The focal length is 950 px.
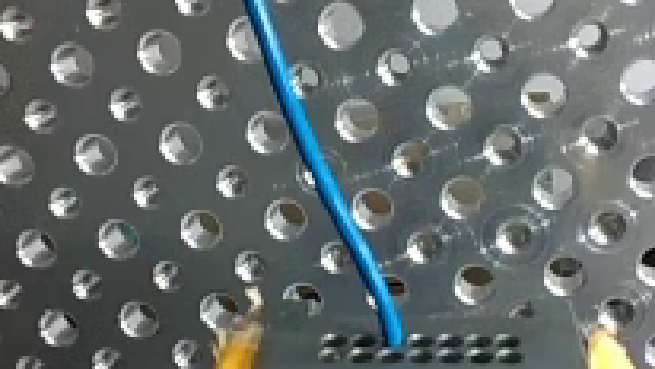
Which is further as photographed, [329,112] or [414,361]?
[329,112]

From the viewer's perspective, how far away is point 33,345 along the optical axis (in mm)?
236

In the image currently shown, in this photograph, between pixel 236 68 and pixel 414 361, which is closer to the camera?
pixel 414 361

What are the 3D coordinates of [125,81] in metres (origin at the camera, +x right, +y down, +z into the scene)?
(-0.044, -0.022, 0.214)

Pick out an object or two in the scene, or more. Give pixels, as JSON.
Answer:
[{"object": "blue cable", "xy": [281, 68]}]

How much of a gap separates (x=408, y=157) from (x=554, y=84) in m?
0.035

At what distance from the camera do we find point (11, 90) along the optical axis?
0.220 meters

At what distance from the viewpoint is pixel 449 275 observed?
0.211 m

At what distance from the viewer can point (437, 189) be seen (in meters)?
0.207

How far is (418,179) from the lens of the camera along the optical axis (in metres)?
0.207

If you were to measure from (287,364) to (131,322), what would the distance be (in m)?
0.120

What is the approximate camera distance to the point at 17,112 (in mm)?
221

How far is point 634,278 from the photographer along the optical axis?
0.666ft

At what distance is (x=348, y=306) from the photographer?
0.715ft

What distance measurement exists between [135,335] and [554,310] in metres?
0.132

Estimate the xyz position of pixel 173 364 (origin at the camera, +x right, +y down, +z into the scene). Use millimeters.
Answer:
(-37, 43, 230)

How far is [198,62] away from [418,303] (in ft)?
0.235
